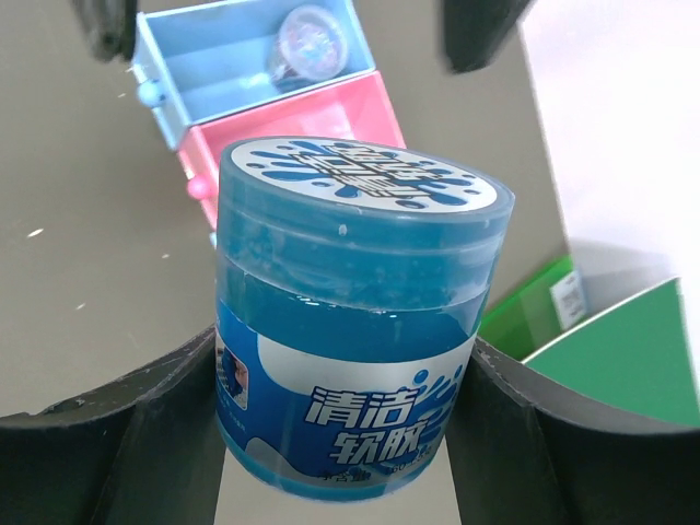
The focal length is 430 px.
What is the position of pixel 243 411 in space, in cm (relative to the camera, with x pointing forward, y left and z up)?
(9.5, 2.4, -3.2)

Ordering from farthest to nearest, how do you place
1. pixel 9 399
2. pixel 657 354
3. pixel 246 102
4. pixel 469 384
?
1. pixel 657 354
2. pixel 246 102
3. pixel 9 399
4. pixel 469 384

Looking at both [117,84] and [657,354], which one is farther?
[657,354]

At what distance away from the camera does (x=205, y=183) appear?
31.9 centimetres

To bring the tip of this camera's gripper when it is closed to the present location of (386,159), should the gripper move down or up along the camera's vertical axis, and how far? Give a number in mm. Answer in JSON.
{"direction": "up", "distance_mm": 47}

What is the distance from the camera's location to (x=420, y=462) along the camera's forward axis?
0.103 meters

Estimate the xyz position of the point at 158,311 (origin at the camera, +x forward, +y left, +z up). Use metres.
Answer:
(0.352, 0.158, -0.037)

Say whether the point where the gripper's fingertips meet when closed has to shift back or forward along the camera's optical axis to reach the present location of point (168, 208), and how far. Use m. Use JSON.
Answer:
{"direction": "forward", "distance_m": 0.204}

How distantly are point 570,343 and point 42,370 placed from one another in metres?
0.487

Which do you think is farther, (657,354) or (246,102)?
(657,354)

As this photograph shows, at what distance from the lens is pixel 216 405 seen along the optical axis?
0.352 ft

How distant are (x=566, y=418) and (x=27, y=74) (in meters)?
0.389

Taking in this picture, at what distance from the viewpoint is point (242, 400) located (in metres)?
0.094

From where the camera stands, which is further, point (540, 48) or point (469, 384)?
point (540, 48)

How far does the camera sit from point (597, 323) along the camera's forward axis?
0.463 meters

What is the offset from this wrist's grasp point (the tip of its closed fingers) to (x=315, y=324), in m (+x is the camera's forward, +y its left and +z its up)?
(-0.071, 0.002, 0.010)

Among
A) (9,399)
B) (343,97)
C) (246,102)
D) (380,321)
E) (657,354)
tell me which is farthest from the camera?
(657,354)

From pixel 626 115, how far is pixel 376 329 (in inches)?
21.75

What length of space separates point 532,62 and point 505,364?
580 millimetres

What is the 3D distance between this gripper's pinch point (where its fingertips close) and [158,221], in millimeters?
258

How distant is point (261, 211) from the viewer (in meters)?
0.075

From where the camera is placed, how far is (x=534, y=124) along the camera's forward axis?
1.875 ft

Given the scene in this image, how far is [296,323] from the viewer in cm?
7.9

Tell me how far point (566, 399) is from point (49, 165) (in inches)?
14.29

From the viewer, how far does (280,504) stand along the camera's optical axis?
415 mm

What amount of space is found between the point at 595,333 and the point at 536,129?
280 mm

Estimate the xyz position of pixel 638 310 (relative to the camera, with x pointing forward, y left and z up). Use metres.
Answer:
(0.472, -0.321, -0.049)
